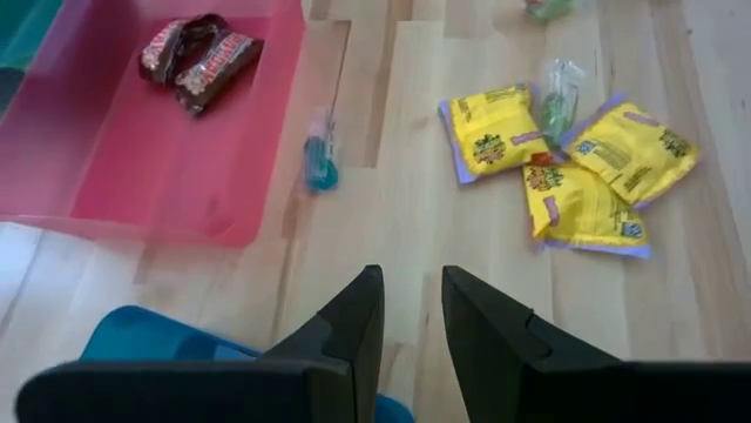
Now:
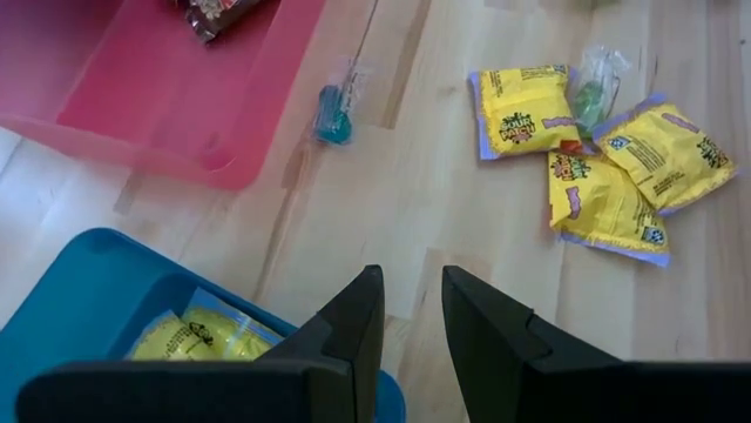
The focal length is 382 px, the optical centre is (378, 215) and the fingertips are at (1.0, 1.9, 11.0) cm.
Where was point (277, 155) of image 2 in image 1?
[273, 209]
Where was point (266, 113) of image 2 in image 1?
[257, 174]
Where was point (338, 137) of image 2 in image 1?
[327, 184]
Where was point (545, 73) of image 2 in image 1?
[507, 94]
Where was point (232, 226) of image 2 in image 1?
[242, 281]
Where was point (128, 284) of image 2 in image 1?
[155, 352]
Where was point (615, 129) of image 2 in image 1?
[581, 135]
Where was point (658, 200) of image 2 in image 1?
[631, 195]
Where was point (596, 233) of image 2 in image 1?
[579, 235]
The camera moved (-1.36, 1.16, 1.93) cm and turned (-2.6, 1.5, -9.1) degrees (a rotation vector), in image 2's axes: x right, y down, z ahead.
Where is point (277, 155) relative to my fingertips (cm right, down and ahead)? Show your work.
In image 1: (273, 209)
Lens distortion: small
Without the rotation = (273, 209) rotated by (2.6, -1.5, 9.1) degrees = (266, 174)
Parallax in y = 174 − 155 = 19 px
Pixels from centre = 174 − 215 = -41 px
Depth = (focal length × move down − pixels from centre × move ahead) ÷ parallax = (382 × 1.16 − (-41) × 1.93) ÷ 19 = (443.12 − (-79.13)) ÷ 19 = 522.25 ÷ 19 = 27.5 cm
Right of the camera = (x − centre x) × depth ÷ focal length = (277 − 378) × 27.5 ÷ 382 = -7.3 cm
Down from the camera = (y − centre y) × depth ÷ focal length = (155 − 215) × 27.5 ÷ 382 = -4.3 cm
From the fingertips = (right, down, depth) − fingertips = (-7.3, -4.3, 27.5) − (1.0, 1.9, 11.0) = (-8.3, -6.2, 16.5) cm
Between the fingers? no
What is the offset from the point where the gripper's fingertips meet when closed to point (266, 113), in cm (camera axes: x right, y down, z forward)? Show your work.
In image 1: (257, 174)
Lens distortion: small
Without the rotation = (257, 174) rotated by (2.6, -1.5, 9.1) degrees = (255, 136)
Parallax in y = 136 − 113 = 23 px
Pixels from centre = 136 − 215 = -79 px
Depth = (focal length × move down − pixels from centre × move ahead) ÷ parallax = (382 × 1.16 − (-79) × 1.93) ÷ 23 = (443.12 − (-152.47)) ÷ 23 = 595.59 ÷ 23 = 25.9 cm
Right of the camera = (x − centre x) × depth ÷ focal length = (266 − 378) × 25.9 ÷ 382 = -7.6 cm
Down from the camera = (y − centre y) × depth ÷ focal length = (113 − 215) × 25.9 ÷ 382 = -6.9 cm
From the fingertips = (right, down, depth) − fingertips = (-7.6, -6.9, 25.9) − (1.0, 1.9, 11.0) = (-8.6, -8.8, 14.9) cm
Between the fingers? no
